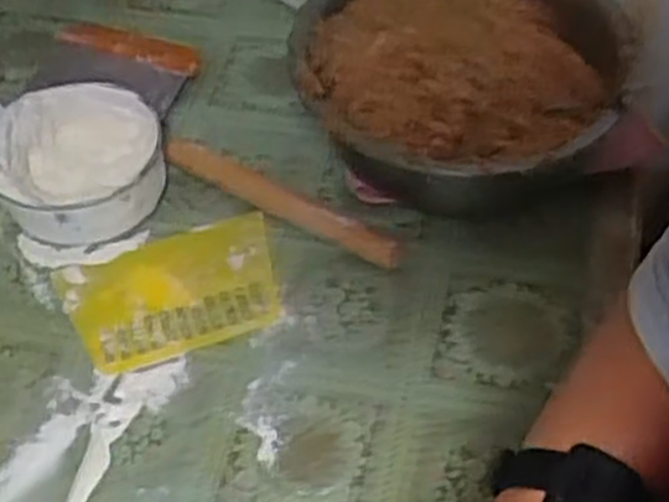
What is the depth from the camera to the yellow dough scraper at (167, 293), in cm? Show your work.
Edges: (76, 329), (273, 260)
Real size parallel to the image plane ≈ 16.5 cm
Apparent size = sqrt((273 - 76)^2 + (329 - 260)^2) = 209 px
Focal length ≈ 920 px
Depth = focal length * real size / apparent size = 920 * 16.5 / 209 = 72.6 cm
